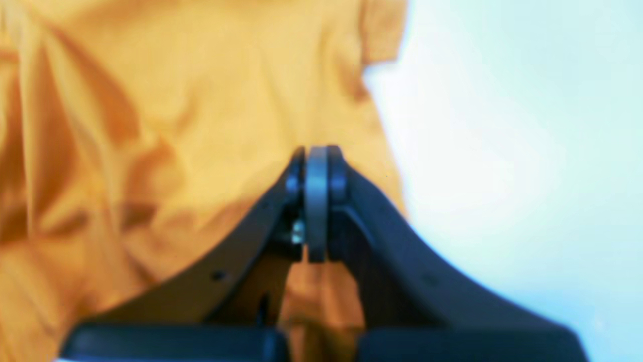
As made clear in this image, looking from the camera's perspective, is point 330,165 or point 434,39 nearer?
point 330,165

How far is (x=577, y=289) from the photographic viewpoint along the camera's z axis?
0.131m

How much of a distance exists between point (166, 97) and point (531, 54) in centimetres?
19.0

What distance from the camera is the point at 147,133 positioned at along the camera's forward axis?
0.146m

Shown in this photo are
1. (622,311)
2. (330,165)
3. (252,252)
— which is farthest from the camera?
(622,311)

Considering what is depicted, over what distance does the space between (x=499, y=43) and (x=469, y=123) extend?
0.044 m

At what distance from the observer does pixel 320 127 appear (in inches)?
5.36

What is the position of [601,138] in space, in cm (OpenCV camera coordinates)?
(13.7, -2.1, 13.3)

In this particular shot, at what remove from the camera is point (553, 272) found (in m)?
0.132

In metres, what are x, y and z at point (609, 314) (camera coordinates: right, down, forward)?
(0.138, 0.064, 0.129)

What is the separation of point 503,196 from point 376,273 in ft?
0.331

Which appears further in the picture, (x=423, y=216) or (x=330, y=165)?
(x=423, y=216)

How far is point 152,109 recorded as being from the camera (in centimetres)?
14.6

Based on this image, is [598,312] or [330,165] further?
[598,312]

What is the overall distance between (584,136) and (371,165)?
4.13 inches

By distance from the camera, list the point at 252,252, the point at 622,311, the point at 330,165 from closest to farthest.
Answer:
1. the point at 252,252
2. the point at 330,165
3. the point at 622,311

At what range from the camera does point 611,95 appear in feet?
0.434

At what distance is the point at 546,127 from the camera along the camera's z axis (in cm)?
13.5

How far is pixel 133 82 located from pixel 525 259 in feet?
0.723

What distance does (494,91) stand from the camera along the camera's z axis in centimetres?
13.8

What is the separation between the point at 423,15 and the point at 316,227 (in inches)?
4.94

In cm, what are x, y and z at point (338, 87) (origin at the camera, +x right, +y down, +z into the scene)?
(0.8, -4.7, 13.7)

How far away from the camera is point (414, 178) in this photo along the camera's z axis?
13.9 cm
